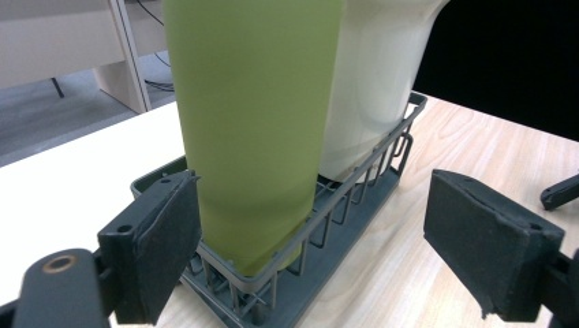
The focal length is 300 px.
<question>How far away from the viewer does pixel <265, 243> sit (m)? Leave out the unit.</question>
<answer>0.152</answer>
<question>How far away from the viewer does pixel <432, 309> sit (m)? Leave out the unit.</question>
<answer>0.218</answer>
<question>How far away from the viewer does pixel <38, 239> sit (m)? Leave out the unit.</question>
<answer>0.250</answer>
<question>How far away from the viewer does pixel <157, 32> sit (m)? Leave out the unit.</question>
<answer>1.533</answer>
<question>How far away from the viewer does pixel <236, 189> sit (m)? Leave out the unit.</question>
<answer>0.129</answer>
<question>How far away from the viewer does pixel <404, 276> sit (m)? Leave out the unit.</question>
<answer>0.238</answer>
